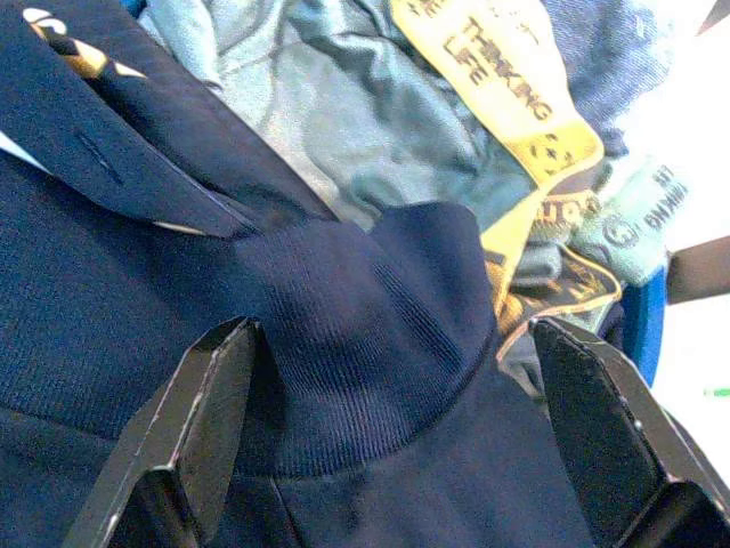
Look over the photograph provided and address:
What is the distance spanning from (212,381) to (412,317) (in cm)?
5.3

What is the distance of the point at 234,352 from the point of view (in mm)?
91

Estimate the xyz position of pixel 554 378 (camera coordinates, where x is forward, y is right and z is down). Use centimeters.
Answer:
(10.1, 4.0, 2.3)

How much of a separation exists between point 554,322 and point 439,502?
5.4 cm

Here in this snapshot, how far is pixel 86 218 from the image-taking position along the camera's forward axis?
0.114 m

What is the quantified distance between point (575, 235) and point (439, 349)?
12.8cm

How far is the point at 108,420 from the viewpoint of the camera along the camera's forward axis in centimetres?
9.7

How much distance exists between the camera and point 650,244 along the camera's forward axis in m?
0.220

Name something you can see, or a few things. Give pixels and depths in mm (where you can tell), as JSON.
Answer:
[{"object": "dark navy garment", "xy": [341, 332], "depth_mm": 106}, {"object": "yellow printed cloth", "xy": [513, 103]}]

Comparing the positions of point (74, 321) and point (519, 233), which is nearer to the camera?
point (74, 321)

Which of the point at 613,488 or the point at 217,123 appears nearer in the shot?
the point at 613,488

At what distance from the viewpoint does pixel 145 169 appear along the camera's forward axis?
11.1 cm

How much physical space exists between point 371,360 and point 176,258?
0.054 m

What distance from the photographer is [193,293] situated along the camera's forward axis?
0.112 metres

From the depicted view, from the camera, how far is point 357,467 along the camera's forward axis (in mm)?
105

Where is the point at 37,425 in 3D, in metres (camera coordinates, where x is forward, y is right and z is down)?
(0.092, -0.066, 0.030)

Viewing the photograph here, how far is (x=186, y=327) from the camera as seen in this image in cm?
11.1

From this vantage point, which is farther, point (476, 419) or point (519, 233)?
point (519, 233)
